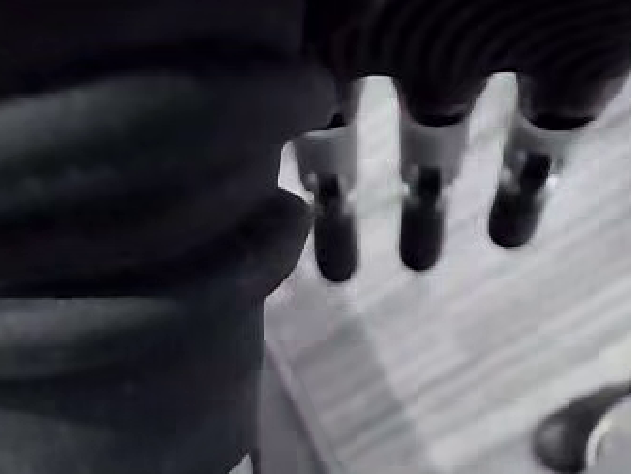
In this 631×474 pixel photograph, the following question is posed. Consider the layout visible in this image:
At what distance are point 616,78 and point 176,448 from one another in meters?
0.088

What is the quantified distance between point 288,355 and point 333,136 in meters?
0.576

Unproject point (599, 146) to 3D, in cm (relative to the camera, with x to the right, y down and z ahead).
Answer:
(28.6, -9.3, 55.9)

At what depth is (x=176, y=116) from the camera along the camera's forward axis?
51 mm

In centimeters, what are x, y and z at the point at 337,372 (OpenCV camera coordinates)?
(2.4, 15.6, 64.2)

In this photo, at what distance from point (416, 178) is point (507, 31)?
2.54 inches

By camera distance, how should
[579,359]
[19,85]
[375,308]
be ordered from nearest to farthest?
[19,85]
[579,359]
[375,308]

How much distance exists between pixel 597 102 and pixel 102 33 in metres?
0.086

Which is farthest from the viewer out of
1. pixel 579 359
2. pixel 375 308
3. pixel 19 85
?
pixel 375 308

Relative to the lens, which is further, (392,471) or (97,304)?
(392,471)

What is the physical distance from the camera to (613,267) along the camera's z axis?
524 mm

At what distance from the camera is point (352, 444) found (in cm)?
61.2

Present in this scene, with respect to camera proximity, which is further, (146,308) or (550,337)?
(550,337)

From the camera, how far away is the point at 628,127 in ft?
1.804

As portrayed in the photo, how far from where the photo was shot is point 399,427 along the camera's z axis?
1.931 feet

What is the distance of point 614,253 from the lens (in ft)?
1.726

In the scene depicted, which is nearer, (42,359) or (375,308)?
(42,359)

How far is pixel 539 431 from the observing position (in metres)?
0.518

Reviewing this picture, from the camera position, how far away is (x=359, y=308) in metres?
0.643

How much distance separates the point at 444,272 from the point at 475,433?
0.572 feet

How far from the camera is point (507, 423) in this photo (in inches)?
21.06

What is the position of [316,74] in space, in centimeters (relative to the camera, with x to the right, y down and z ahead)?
(0.0, -1.6, 6.1)

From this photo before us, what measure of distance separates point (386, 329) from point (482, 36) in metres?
0.562
